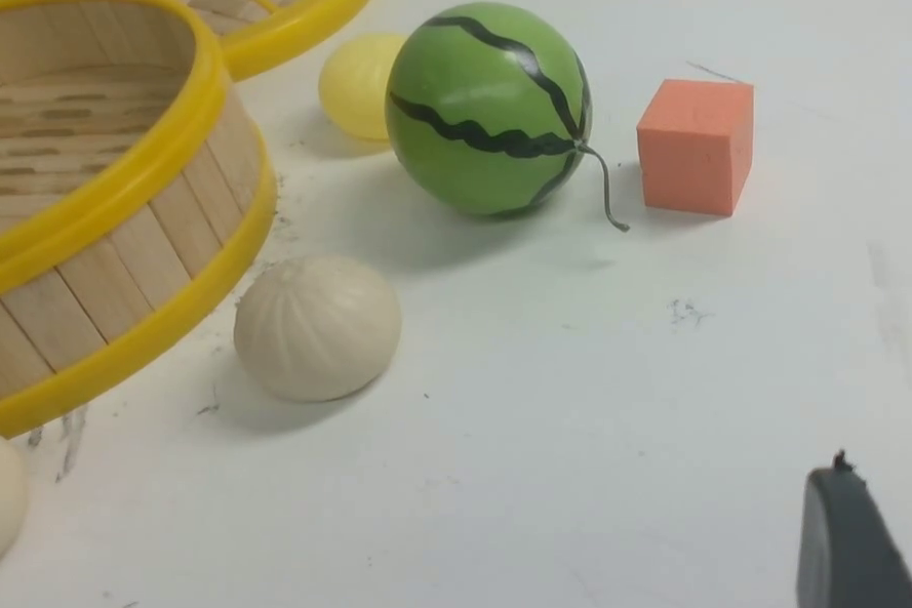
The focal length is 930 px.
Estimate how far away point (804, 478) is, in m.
0.266
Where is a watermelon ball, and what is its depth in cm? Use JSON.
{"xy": [487, 96], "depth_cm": 31.7}
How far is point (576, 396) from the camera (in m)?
0.299
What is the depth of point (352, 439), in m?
0.300
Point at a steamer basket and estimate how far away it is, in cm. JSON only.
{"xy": [27, 283], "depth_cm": 29.5}
